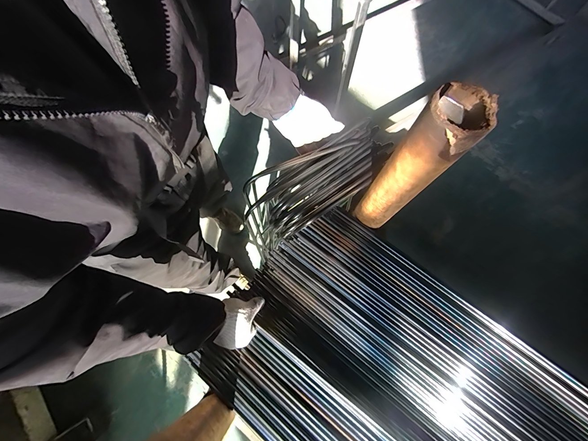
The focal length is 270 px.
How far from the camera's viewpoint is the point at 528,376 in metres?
0.602

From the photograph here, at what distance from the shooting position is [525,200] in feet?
4.907

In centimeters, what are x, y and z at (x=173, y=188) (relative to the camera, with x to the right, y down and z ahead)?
(-18.0, -4.8, 39.8)

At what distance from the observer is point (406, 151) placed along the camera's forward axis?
0.420 meters

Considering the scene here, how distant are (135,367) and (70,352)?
3.631 ft

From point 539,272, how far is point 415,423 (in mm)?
1298

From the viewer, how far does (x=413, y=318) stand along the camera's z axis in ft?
2.085

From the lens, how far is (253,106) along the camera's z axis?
18.89 inches

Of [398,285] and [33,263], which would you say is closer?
[33,263]

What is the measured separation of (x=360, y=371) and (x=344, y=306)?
0.465 feet

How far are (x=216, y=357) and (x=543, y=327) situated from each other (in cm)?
164.6

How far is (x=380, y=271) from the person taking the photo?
672mm

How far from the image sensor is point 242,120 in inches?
62.04

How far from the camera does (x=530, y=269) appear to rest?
4.546 ft

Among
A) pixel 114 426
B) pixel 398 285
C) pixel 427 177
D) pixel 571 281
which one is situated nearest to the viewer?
pixel 427 177

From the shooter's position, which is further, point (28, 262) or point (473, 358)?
point (473, 358)

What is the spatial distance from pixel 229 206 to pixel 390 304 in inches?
37.95

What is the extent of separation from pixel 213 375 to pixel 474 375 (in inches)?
23.13

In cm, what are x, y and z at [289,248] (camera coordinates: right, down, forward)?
(-1.0, 7.2, 69.1)

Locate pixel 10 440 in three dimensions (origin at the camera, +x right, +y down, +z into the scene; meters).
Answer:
(-0.889, 0.693, 0.840)

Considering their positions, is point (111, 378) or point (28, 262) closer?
point (28, 262)

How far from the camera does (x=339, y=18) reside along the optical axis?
1.959 m

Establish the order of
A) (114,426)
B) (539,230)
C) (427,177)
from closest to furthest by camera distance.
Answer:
(427,177) → (114,426) → (539,230)
